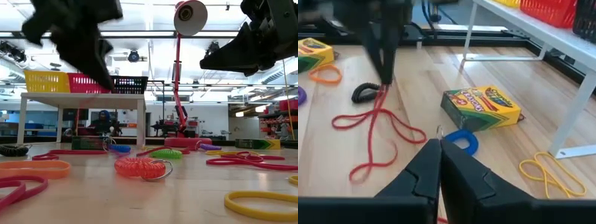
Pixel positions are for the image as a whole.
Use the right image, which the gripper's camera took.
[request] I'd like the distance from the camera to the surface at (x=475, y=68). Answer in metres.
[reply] 0.54
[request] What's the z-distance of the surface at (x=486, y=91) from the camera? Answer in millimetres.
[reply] 398
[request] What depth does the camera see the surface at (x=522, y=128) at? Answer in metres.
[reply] 0.38
